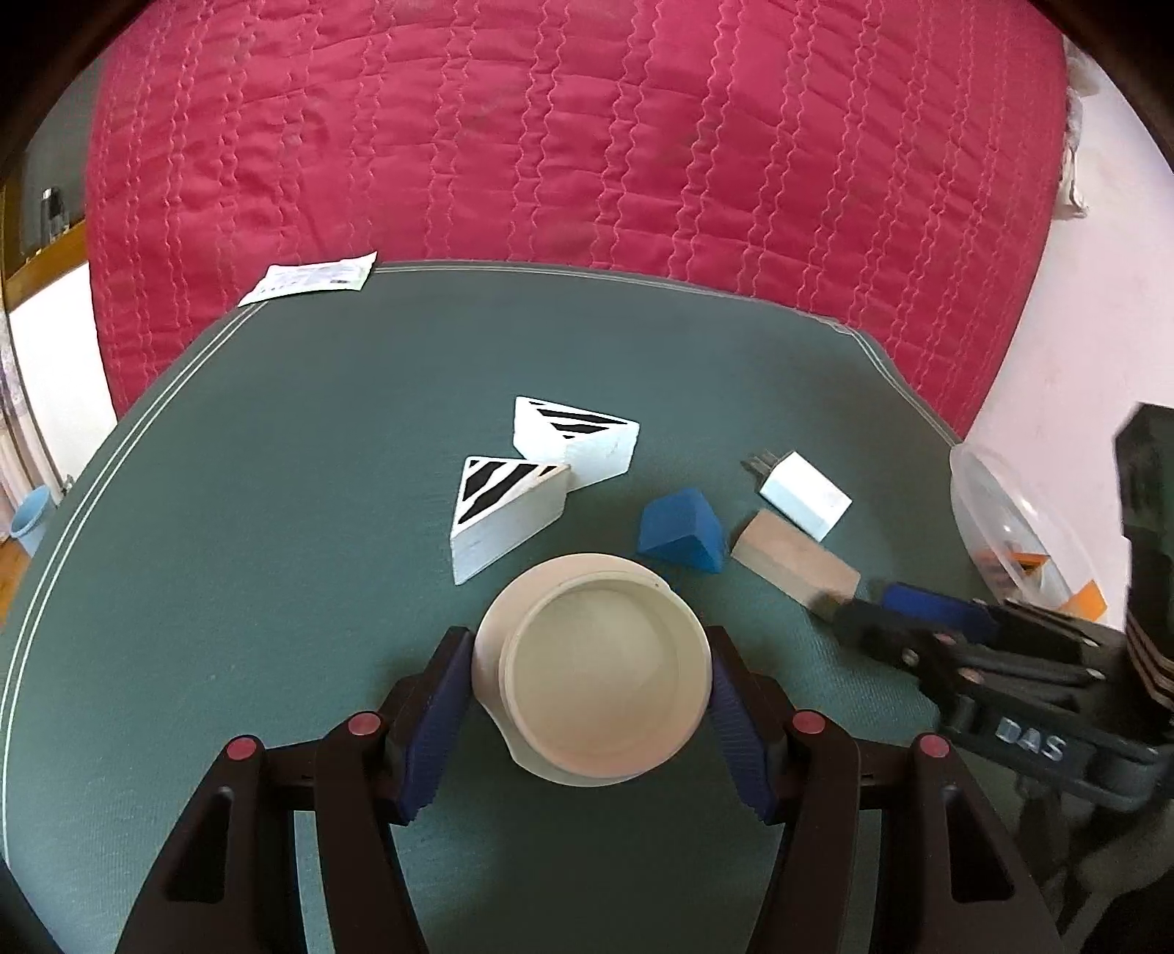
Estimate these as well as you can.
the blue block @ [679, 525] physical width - 0.038m
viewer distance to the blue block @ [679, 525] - 0.187m
